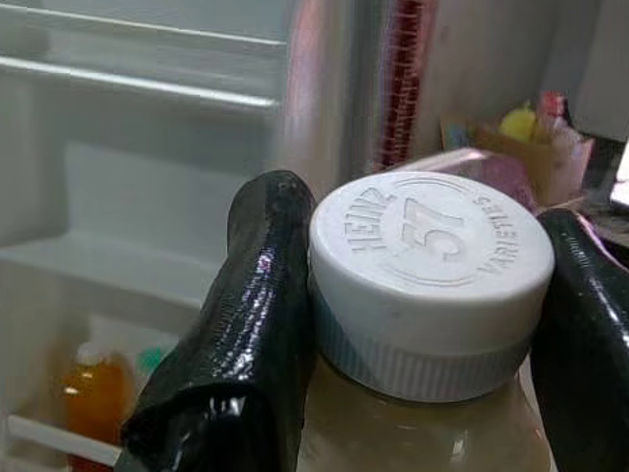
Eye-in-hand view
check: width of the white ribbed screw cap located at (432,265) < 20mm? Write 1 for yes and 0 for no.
0

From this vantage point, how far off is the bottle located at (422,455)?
The bottle located at (422,455) sits about 83mm away.

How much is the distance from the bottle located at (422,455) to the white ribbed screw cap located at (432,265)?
31mm

